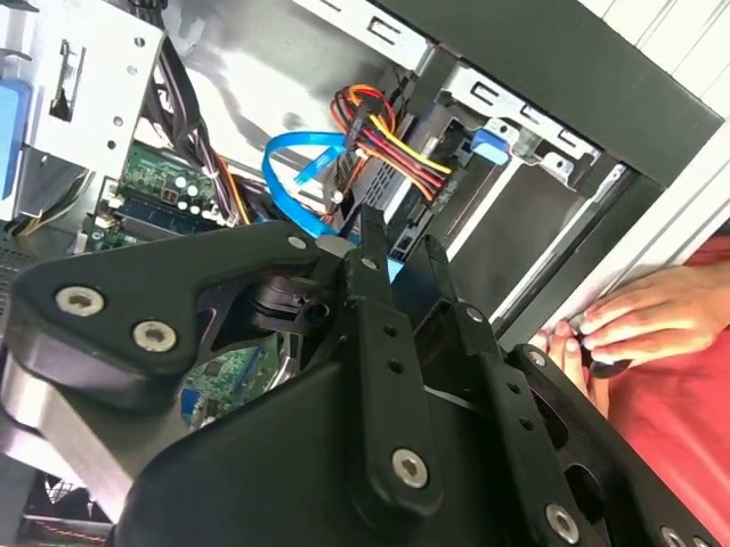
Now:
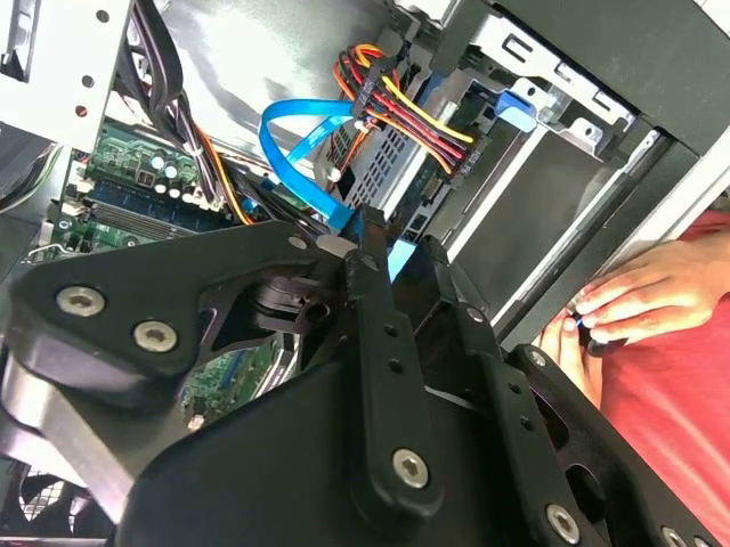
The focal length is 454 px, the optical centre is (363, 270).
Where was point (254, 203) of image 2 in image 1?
[265, 220]
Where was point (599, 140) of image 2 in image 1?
[571, 172]
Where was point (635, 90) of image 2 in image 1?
[597, 130]
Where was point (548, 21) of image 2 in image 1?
[509, 71]
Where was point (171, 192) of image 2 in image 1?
[192, 208]
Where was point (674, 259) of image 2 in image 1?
[676, 283]
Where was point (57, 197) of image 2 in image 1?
[92, 211]
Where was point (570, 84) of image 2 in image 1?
[536, 124]
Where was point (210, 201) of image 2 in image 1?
[225, 217]
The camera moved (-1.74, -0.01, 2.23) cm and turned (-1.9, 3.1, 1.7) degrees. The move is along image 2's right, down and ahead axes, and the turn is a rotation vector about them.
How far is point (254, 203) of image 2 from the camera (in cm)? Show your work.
In image 1: (265, 220)
Lens distortion: small
With the camera's turn undone = (265, 220) rotated by (1.9, -3.1, -1.7) degrees = (237, 207)
Disparity in x = 237 - 254 = -17 px
Pixels from centre = 237 - 363 = -126 px
Depth = (focal length · move right - pixels from centre · move ahead) / disparity = (454 · (-1.74) - (-126) · 2.23) / (-17) = (-789.96 - (-280.98)) / (-17) = -508.98 / (-17) = 29.9 cm
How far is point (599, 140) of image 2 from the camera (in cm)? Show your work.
In image 1: (571, 172)
Lens distortion: small
With the camera's turn undone = (571, 172) rotated by (1.9, -3.1, -1.7) degrees = (540, 153)
Disparity in x = 540 - 599 = -59 px
Pixels from centre = 540 - 363 = 177 px
Depth = (focal length · move right - pixels from centre · move ahead) / disparity = (454 · (-1.74) - 177 · 2.23) / (-59) = (-789.96 - 394.71) / (-59) = -1184.67 / (-59) = 20.1 cm
